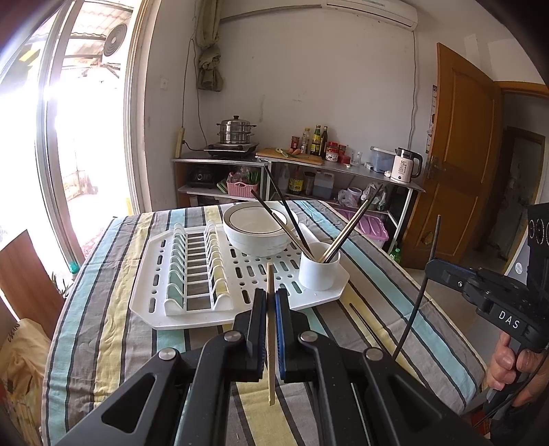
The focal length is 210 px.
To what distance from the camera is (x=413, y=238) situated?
1.444m

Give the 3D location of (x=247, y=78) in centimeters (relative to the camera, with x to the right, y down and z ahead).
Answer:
(-20.9, -137.3, 139.1)

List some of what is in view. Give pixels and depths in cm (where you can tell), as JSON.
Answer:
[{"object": "pale wooden chopstick", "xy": [270, 377]}, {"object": "white drying rack", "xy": [165, 309], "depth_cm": 27.2}, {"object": "striped table", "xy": [364, 319], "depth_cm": 31.6}, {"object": "white cup", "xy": [319, 266], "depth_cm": 32.9}, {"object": "kettle", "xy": [405, 165], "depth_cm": 112.3}, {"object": "steamer pot", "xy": [236, 129], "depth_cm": 136.2}]

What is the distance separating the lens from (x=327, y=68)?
1238 millimetres

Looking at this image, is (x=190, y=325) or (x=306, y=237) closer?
(x=190, y=325)

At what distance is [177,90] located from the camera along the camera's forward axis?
112.5 centimetres

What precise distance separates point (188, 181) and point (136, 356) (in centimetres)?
159.1

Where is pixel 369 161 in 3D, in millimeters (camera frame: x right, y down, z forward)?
(819, -659, 1545)

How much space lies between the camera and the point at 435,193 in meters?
1.217

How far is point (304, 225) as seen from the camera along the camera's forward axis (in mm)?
546

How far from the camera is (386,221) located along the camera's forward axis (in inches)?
62.03

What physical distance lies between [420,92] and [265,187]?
63.64 inches

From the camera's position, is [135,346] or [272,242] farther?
[272,242]

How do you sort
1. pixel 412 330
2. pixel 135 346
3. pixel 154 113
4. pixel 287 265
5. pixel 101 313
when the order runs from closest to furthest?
pixel 135 346, pixel 101 313, pixel 412 330, pixel 287 265, pixel 154 113

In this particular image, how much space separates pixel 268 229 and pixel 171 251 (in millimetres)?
217

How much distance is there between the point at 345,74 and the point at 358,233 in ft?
4.952

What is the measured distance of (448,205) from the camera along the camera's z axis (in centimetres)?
123.1

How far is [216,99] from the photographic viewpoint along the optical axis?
150.5 centimetres
